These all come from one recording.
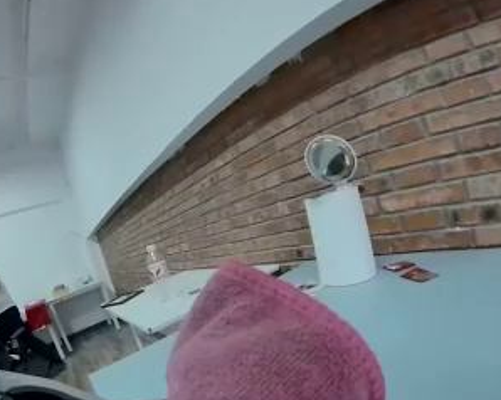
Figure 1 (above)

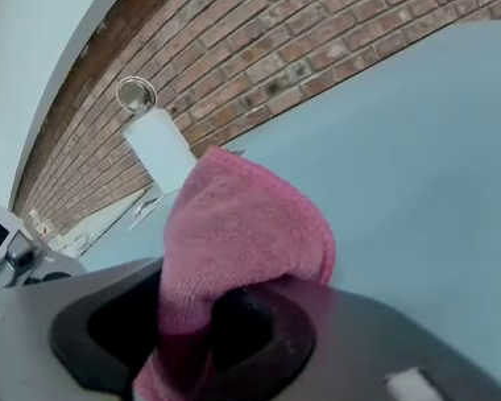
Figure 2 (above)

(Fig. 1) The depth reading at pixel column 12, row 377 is 0.08 m.
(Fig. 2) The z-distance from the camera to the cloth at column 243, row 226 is 0.09 m.
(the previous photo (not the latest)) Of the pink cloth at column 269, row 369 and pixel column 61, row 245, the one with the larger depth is pixel column 61, row 245.
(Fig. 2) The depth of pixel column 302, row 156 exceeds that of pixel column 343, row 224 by 0.13 m.
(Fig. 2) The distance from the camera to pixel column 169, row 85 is 0.56 m.
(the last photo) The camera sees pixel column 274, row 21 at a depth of 0.43 m.
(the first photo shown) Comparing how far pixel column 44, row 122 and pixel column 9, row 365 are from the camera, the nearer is pixel column 9, row 365.
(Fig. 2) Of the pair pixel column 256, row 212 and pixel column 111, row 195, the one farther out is pixel column 111, row 195.
